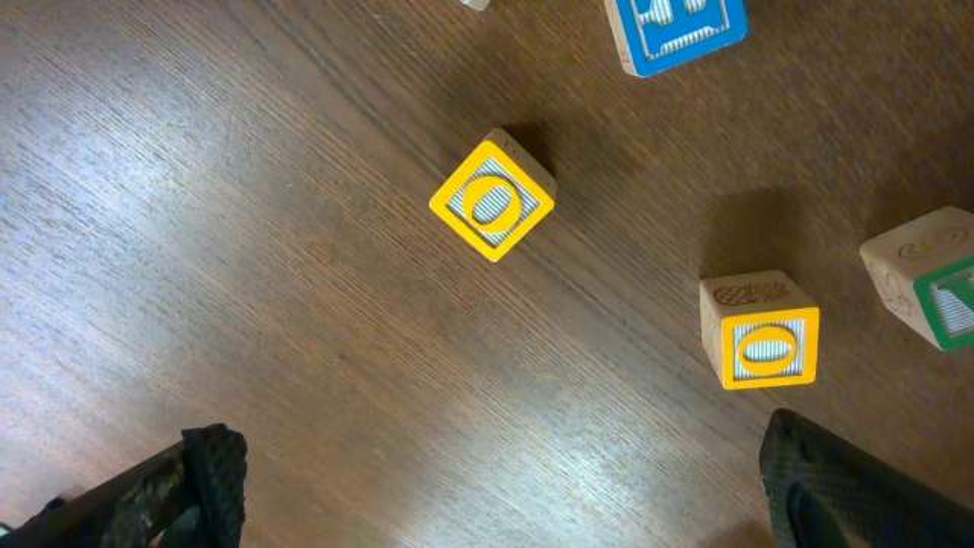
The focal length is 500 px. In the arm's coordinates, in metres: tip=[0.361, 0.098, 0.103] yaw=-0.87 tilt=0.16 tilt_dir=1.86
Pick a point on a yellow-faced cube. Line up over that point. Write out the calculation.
Yellow-faced cube: at (492, 200)
Going straight down, the gripper lands at: (525, 253)
Error right in the picture: about -0.009 m
Error up in the picture: about 0.030 m
Picture right, in the arm's axes = (cos(yaw), sin(yaw)) = (cos(-0.87), sin(-0.87)) = (0.645, -0.764)
Picture up, in the arm's axes = (-sin(yaw), cos(yaw)) = (0.764, 0.645)
Move = error right * picture right + error up * picture up = -0.009 * (0.645, -0.764) + 0.030 * (0.764, 0.645) = (0.017, 0.026) m
Goal = tip + move = (0.361, 0.098) + (0.017, 0.026) = (0.378, 0.124) m
Distance to move = sqrt(0.017^2 + 0.026^2) = 0.031 m
Lined up to begin with (within 0.02 m)? 0.031 >= 0.02, so no
